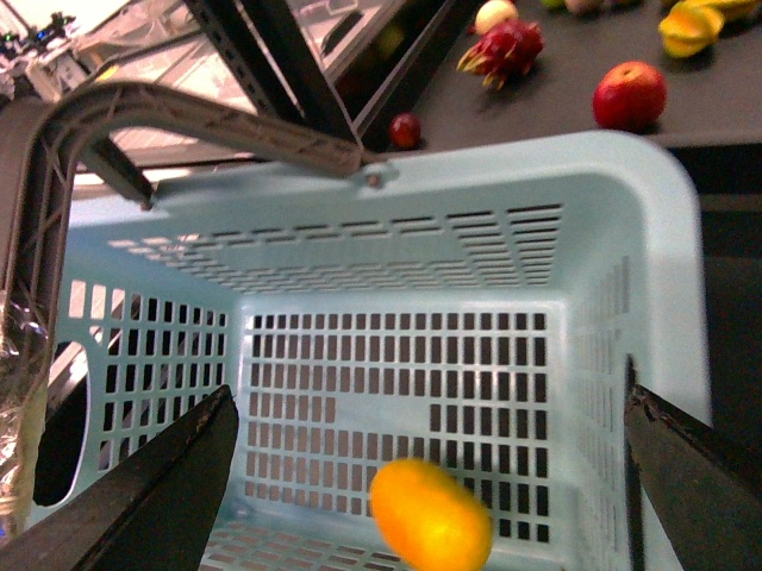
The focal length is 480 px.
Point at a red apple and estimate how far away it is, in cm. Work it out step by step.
Position in the image: (630, 94)
Edges: (594, 90), (666, 100)
Size in pixels = √((666 - 594)² + (100 - 90)²) = 73 px
Actual size ≈ 9.4 cm
Depth = focal length × actual size / size in pixels = 480 × 9.4 / 73 = 61.8 cm
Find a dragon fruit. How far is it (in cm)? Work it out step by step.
Position in the image: (506, 50)
Edges: (483, 76), (534, 22)
Size in pixels = √((534 - 483)² + (76 - 22)²) = 74 px
Actual size ≈ 14.0 cm
Depth = focal length × actual size / size in pixels = 480 × 14.0 / 74 = 90.8 cm
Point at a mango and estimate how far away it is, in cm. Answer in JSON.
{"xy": [431, 518], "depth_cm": 33.0}
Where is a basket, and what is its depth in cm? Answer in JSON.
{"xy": [631, 192], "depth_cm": 18.2}
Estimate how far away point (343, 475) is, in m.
0.410
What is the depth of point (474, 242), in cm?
27.0
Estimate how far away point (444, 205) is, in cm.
22.6
